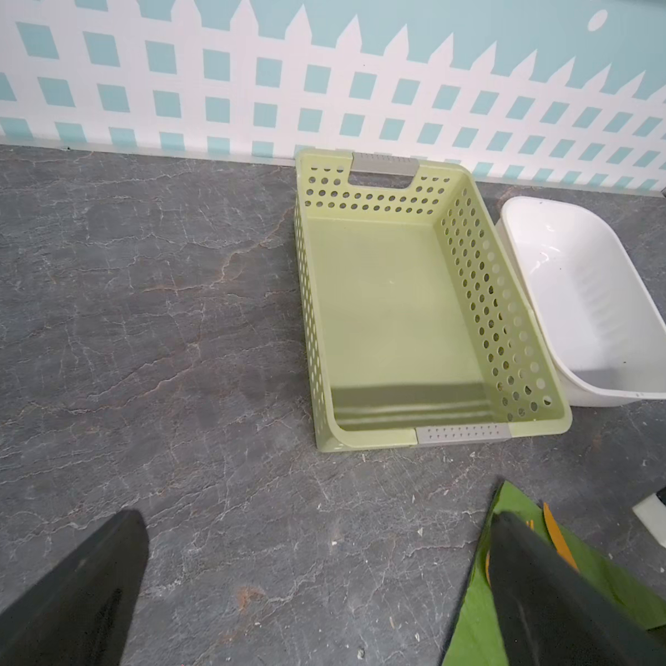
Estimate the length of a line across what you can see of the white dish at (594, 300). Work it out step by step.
Actual span: about 25.2 cm
Edges: (551, 200), (634, 402)
Apparent span = sqrt((634 - 551)^2 + (402 - 200)^2) = 218 px
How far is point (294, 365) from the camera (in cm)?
37.0
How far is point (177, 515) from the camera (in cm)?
29.1
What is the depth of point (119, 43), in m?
0.399
